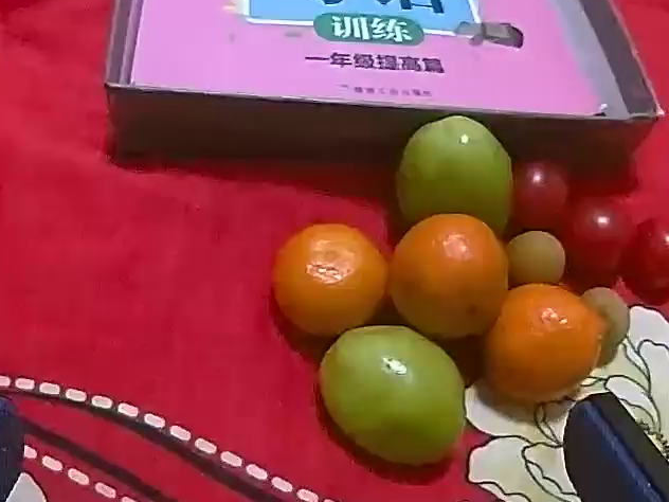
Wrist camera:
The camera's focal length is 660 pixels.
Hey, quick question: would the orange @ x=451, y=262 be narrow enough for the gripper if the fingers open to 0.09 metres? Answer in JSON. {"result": true}
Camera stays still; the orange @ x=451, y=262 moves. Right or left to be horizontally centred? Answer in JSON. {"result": "left"}
